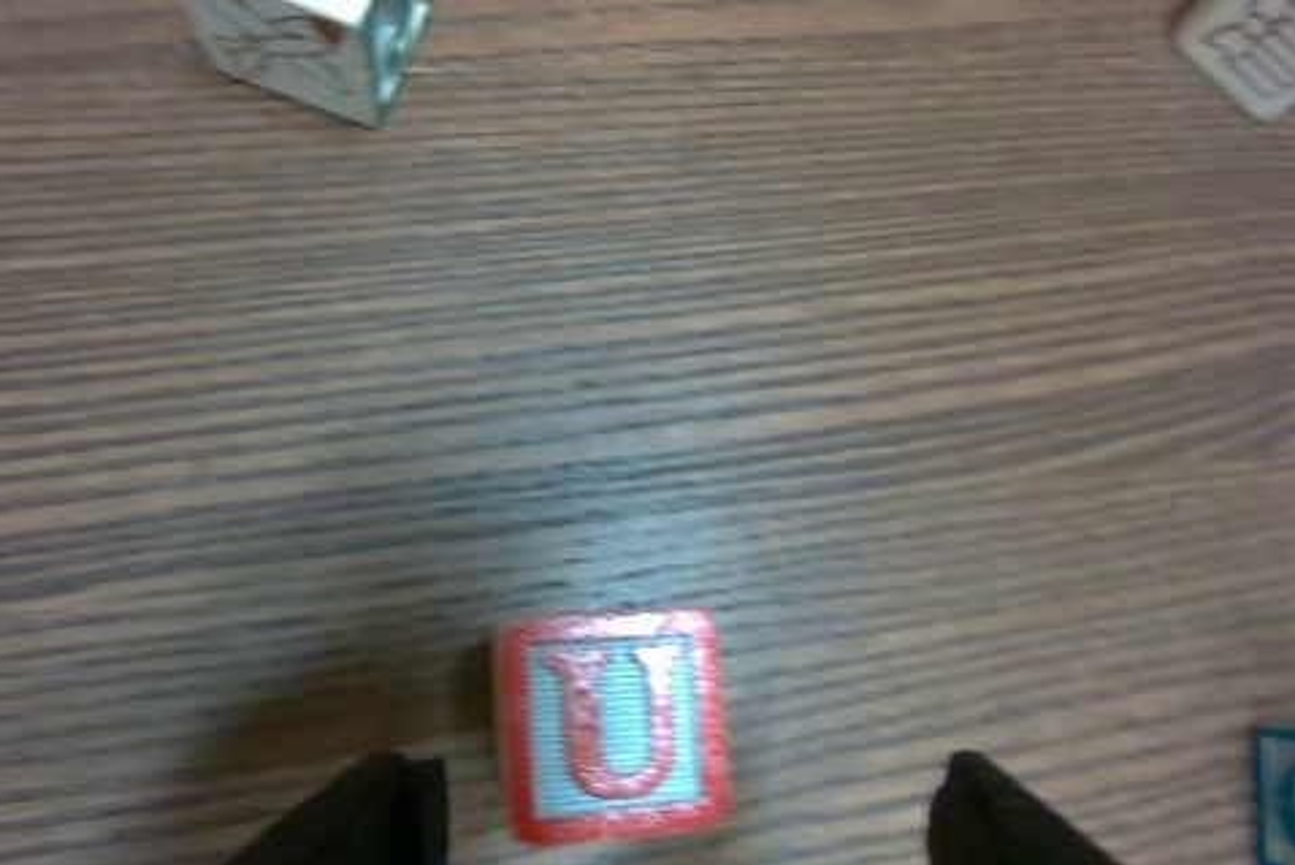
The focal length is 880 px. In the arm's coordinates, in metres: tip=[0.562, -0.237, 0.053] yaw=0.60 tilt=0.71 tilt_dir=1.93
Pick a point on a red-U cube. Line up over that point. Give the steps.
Red-U cube: pixel (605, 676)
Spot straight below the gripper: (610, 779)
Gap right in the image ≈ -0.001 m
Gap up in the image ≈ 0.013 m
Image right, in the arm's axes = (cos(yaw), sin(yaw)) = (cos(0.60), sin(0.60)) = (0.825, 0.565)
Image up, in the arm's axes = (-sin(yaw), cos(yaw)) = (-0.565, 0.825)
Move = gap right * image right + gap up * image up = -0.001 * (0.825, 0.565) + 0.013 * (-0.565, 0.825) = (-0.008, 0.010) m
New position = tip + move = (0.562, -0.237) + (-0.008, 0.010) = (0.554, -0.227) m
Length of the move = sqrt((-0.008)^2 + 0.010^2) = 0.013 m
Lined up before the move (within 0.02 m)? 0.013 < 0.02, so yes
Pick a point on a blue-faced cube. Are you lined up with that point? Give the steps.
Blue-faced cube: pixel (315, 50)
Spot straight below the gripper: (610, 779)
Gap right in the image ≈ -0.050 m
Gap up in the image ≈ 0.114 m
Image right, in the arm's axes = (cos(yaw), sin(yaw)) = (cos(0.60), sin(0.60)) = (0.825, 0.565)
Image up, in the arm's axes = (-sin(yaw), cos(yaw)) = (-0.565, 0.825)
Move = gap right * image right + gap up * image up = -0.050 * (0.825, 0.565) + 0.114 * (-0.565, 0.825) = (-0.106, 0.066) m
New position = tip + move = (0.562, -0.237) + (-0.106, 0.066) = (0.456, -0.171) m
Length of the move = sqrt((-0.106)^2 + 0.066^2) = 0.125 m
Lined up (within 0.02 m)? 0.125 >= 0.02, so no
